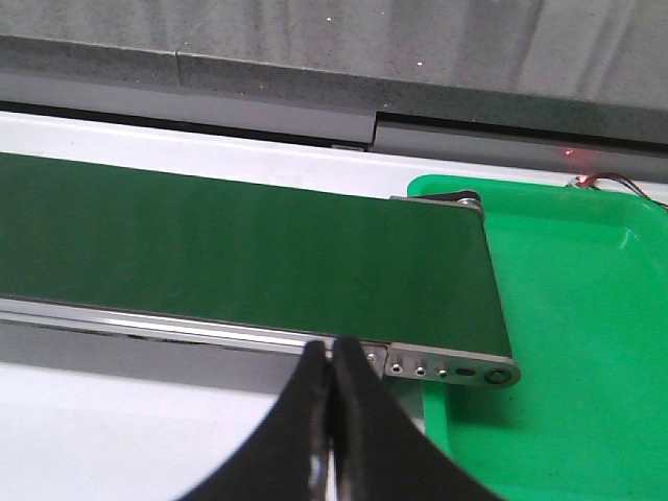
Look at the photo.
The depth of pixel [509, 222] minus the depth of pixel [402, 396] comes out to 16.1 centimetres.
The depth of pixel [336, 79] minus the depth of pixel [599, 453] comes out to 19.8 centimetres.
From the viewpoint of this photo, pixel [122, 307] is 31.6 centimetres away.
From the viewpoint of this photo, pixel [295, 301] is 33.4 centimetres away.
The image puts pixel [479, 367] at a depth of 31.2 centimetres.
